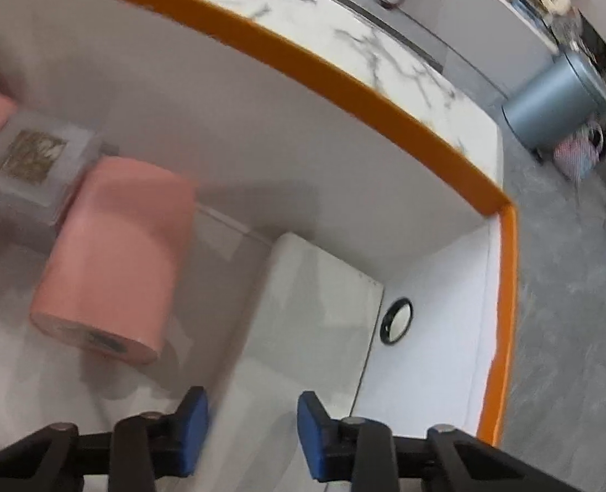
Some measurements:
> Depth ordering question: the point at (4, 461) in front of the point at (230, 374) relative to the camera? Write 1 for yes and 0 for no.
1
> Depth ordering question: the point at (269, 235) in front of the point at (99, 263) relative to the camera? Write 1 for yes and 0 for no.
0
> Depth ordering question: the point at (163, 285) in front of the point at (493, 349) relative to the camera? Write 1 for yes and 0 for no.
0
